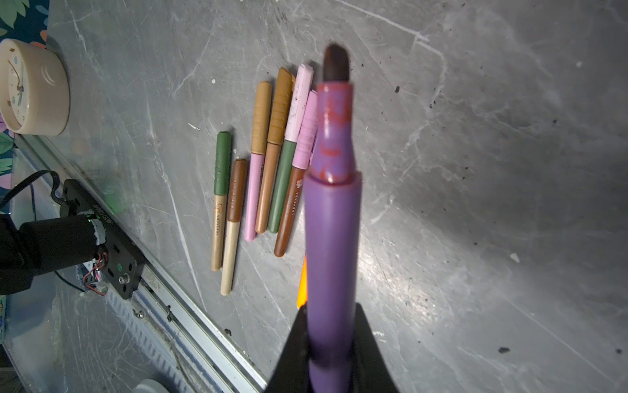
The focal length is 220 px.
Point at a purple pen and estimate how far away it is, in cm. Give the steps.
Position in the image: (332, 184)
Edges: (305, 218), (359, 218)
Span in pixels = 359 - 305 = 54 px
Physical span: about 1.3 cm
Distance = focal length * physical span / span in pixels = 220 * 1.3 / 54 = 5.3 cm
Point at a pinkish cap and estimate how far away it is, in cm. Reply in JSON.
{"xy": [306, 72], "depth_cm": 17.0}
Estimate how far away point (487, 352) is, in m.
0.151
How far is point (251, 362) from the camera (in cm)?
23.8
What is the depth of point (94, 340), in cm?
35.5
